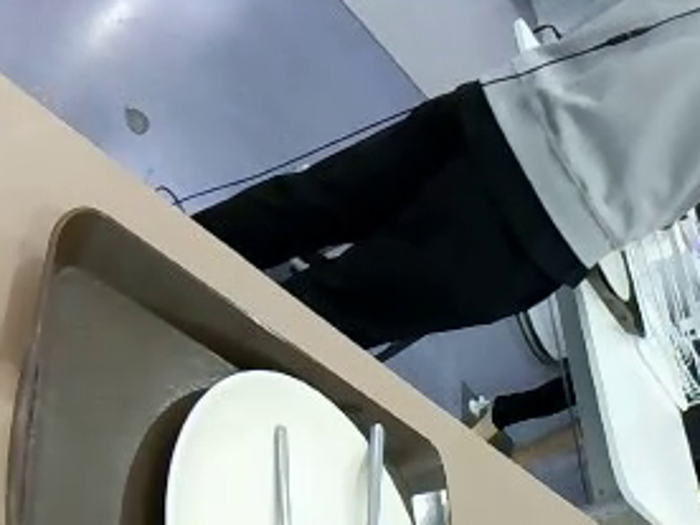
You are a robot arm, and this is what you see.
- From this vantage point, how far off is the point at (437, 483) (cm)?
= 70.2
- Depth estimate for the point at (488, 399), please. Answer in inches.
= 113.1
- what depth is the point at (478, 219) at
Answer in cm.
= 119.2
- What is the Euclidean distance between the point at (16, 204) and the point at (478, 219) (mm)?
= 801
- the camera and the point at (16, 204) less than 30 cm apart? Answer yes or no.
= No.
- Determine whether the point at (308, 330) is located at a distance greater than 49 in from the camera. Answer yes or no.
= No.
